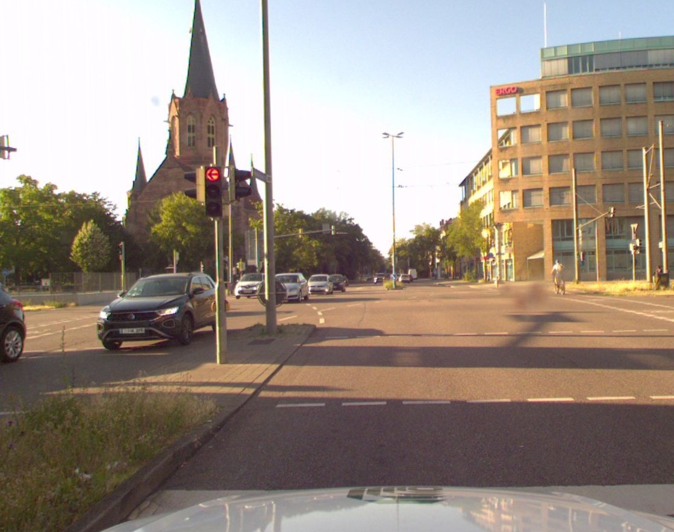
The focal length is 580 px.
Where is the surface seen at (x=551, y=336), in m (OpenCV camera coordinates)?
(4.48, 1.43, 11.72)

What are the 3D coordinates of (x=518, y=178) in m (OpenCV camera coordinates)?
(20.60, -9.66, 63.53)

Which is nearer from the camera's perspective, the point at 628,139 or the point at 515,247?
the point at 628,139

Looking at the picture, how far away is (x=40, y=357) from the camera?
41.0 ft

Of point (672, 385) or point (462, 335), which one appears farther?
point (462, 335)

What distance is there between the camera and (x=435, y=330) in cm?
1342

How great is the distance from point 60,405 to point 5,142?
2074cm

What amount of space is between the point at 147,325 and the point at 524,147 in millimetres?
58256

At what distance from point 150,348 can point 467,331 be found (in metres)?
6.80

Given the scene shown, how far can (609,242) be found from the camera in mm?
60538

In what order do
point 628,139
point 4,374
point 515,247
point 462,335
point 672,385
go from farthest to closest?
point 515,247 > point 628,139 > point 462,335 > point 4,374 > point 672,385

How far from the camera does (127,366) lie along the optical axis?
1014cm

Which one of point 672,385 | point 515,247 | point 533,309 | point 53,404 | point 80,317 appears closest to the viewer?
point 53,404

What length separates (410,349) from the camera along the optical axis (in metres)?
10.5

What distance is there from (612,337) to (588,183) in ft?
180

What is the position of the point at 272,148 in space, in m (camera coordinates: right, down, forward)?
(-1.43, -2.71, 13.86)

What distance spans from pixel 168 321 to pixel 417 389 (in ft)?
22.9

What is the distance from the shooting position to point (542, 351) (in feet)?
31.7

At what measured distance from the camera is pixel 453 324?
14.4 metres

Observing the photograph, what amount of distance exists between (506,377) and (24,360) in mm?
9569

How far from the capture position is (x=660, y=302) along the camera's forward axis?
19613 mm

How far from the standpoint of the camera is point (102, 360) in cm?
1115

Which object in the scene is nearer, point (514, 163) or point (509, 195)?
point (514, 163)
